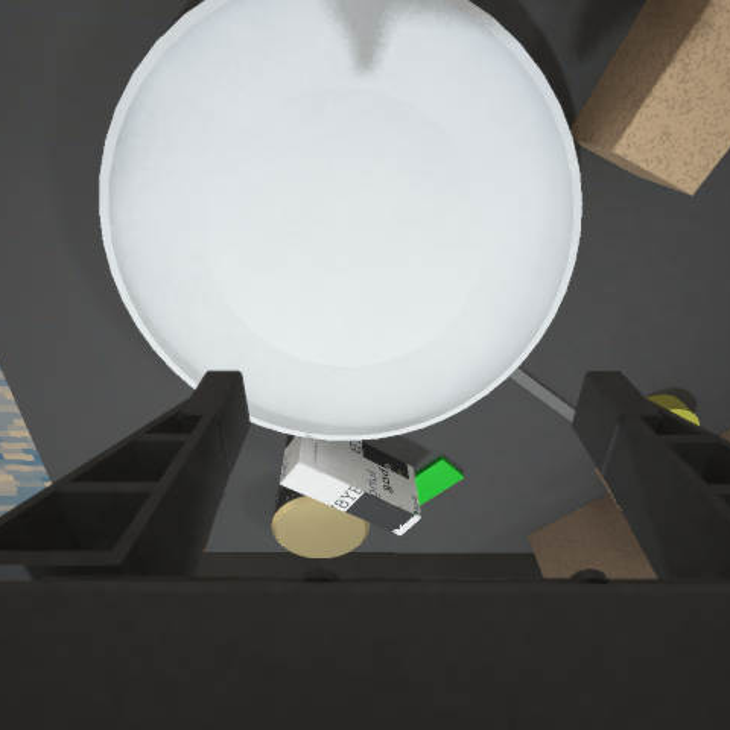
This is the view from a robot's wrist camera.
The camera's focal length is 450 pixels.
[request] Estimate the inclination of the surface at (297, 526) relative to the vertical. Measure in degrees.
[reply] 90°.
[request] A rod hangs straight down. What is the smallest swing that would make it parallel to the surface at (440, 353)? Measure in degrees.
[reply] 66°.
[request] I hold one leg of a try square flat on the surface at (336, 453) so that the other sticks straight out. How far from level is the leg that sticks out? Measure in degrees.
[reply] 0°.
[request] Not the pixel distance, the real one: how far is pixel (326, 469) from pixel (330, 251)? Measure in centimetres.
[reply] 15.3 cm.
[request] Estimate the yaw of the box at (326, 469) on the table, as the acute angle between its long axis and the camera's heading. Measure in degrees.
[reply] 51°.
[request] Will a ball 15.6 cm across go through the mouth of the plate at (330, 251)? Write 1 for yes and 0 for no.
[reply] 1
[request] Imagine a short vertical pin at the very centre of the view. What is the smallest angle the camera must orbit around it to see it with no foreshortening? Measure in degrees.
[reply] 57°.
